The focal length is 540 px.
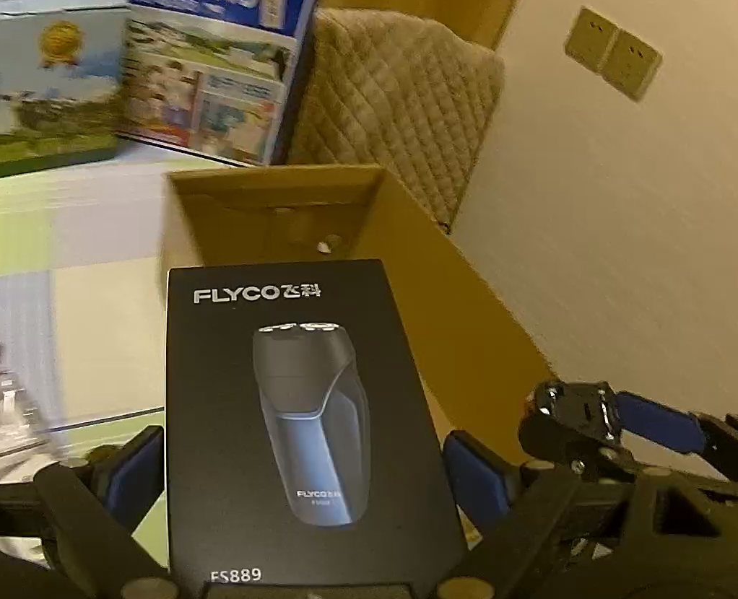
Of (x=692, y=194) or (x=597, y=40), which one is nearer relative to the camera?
(x=692, y=194)

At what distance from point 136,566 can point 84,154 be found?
612 mm

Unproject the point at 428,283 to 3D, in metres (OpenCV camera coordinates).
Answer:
(0.053, -0.014, 0.479)

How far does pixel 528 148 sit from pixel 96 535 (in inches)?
37.29

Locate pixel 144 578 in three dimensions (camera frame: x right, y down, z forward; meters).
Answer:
(-0.028, 0.037, 0.059)

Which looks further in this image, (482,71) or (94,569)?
(482,71)

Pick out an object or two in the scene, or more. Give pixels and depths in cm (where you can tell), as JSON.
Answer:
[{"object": "black FLYCO shaver box", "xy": [303, 418]}, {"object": "cardboard box", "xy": [393, 224], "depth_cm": 50.7}]

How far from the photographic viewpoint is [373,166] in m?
0.496

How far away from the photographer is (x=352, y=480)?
0.387 ft

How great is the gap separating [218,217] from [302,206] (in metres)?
0.079

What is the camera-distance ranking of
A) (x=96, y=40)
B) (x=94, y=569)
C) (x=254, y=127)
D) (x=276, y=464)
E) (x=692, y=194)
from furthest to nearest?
1. (x=692, y=194)
2. (x=254, y=127)
3. (x=96, y=40)
4. (x=276, y=464)
5. (x=94, y=569)

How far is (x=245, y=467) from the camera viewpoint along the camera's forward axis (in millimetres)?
115

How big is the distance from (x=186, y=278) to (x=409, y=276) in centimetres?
36.3

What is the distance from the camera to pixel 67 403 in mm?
364

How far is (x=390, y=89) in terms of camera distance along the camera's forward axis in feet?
2.585

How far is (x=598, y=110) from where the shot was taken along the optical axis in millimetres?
773

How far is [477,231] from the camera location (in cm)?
103.5

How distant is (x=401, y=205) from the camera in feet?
1.610
